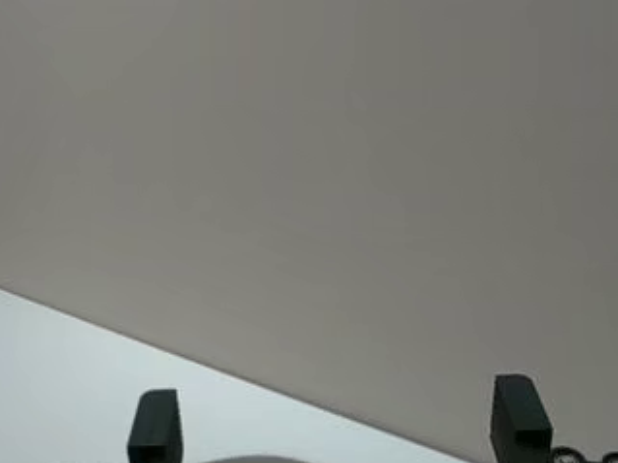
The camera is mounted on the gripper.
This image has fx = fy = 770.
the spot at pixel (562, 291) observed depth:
36.8 cm
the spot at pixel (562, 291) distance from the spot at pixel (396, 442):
15.9 cm
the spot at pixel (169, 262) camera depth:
58.6 cm
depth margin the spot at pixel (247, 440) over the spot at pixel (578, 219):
14.4 cm
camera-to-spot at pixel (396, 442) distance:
47.1 cm
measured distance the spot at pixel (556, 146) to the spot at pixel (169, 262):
33.2 cm
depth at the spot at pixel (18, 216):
73.7 cm
